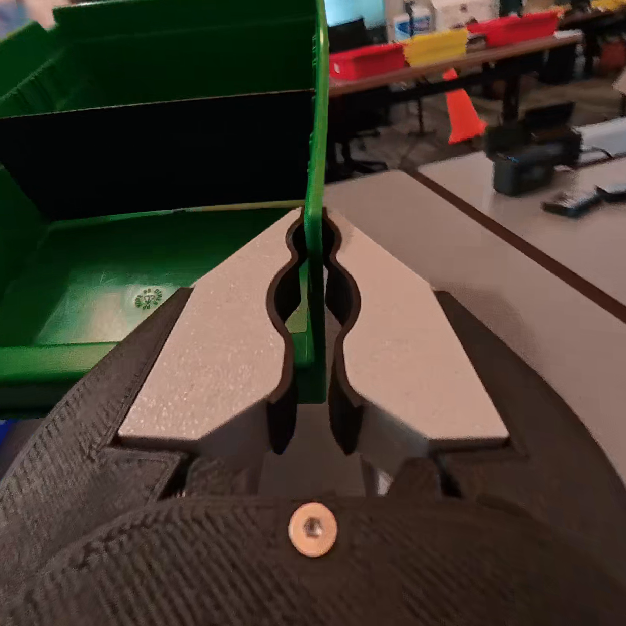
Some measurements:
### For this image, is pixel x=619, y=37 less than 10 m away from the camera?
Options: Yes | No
Yes

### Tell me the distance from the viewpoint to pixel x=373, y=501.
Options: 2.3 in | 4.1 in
2.3 in

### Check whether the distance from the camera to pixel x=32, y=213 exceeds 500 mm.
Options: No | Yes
No

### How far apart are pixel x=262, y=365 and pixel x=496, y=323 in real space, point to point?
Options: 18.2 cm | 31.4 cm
31.4 cm

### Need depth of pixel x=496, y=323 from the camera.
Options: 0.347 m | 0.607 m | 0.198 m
0.347 m

